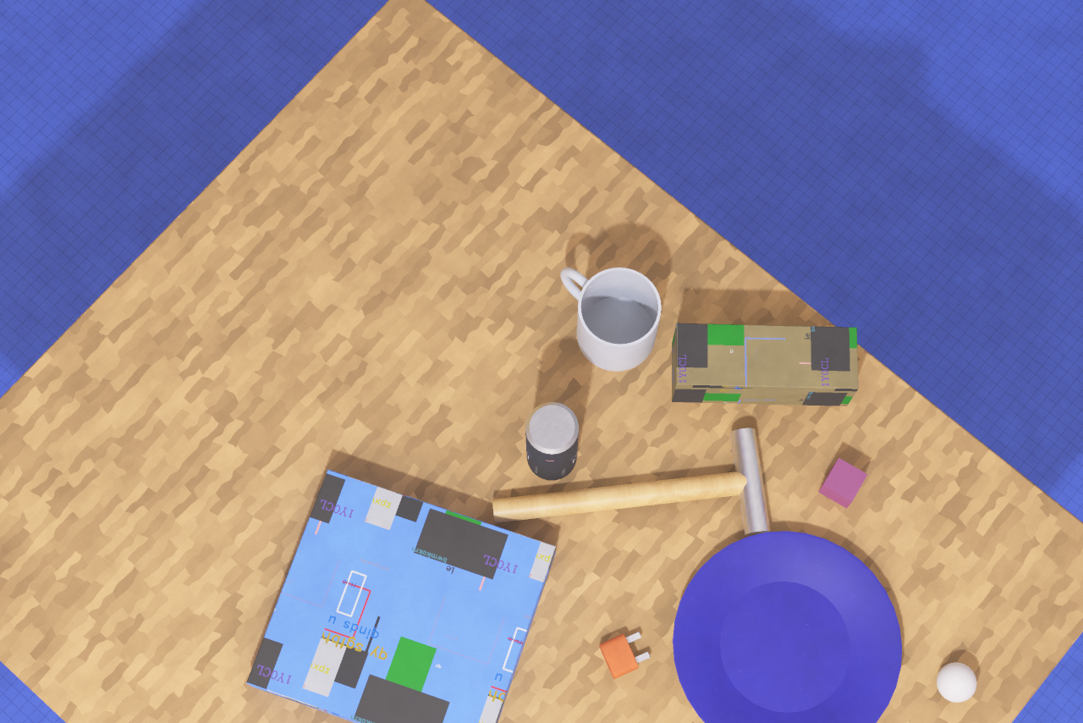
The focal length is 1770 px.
distance from the box seen at (401, 610) to the block seen at (843, 482) is roughly 0.5 meters
The block seen at (843, 482) lies at roughly 1.8 meters from the camera.
Point (306, 405) lies at roughly 1.9 meters from the camera.
How much farther point (944, 348) is than the box seen at (401, 610) from the camera: 1.0 meters.
The z-distance from the camera to point (606, 340) is 1.9 meters.
For point (718, 222) versus the charger seen at (621, 654), the deeper object is point (718, 222).
Seen from the camera, point (844, 616) lies at a depth of 1.8 meters.
A straight line from point (306, 405) to the charger seen at (621, 654) would be 0.4 meters long.
